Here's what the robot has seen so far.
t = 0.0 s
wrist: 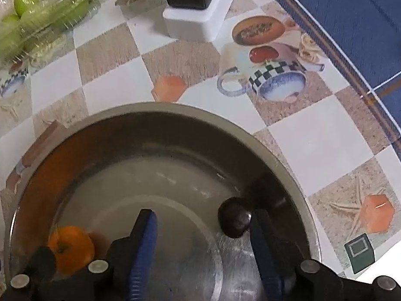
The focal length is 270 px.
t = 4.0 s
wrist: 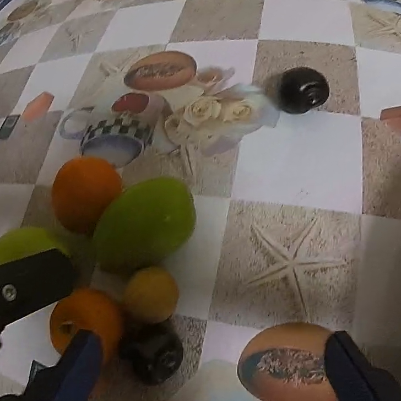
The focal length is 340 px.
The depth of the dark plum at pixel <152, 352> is 133 mm.
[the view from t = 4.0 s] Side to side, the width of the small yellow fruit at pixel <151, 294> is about 24 mm.
